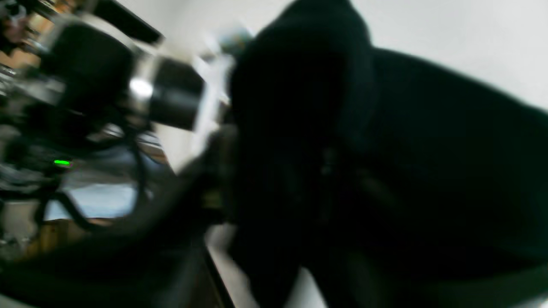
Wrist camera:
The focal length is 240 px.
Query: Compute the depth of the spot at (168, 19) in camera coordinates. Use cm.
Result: About 59.0 cm
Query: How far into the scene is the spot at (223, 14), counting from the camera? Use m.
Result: About 0.448 m
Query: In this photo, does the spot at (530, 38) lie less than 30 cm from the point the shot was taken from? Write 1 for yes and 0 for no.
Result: 1
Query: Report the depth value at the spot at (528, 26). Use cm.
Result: About 18.0 cm
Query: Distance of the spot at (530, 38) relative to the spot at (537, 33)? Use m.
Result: About 0.006 m
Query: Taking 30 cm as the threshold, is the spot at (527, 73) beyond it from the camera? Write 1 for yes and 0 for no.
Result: 0
